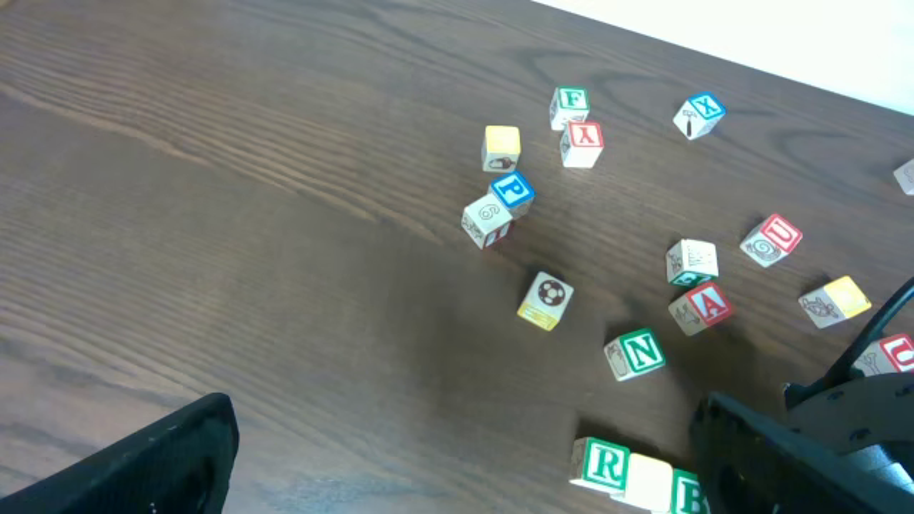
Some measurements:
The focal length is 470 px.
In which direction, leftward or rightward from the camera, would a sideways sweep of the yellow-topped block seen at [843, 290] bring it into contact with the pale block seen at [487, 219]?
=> leftward
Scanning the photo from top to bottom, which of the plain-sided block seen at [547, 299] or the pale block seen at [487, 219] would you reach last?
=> the plain-sided block
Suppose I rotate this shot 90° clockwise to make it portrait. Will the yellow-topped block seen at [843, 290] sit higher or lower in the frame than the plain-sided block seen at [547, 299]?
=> lower
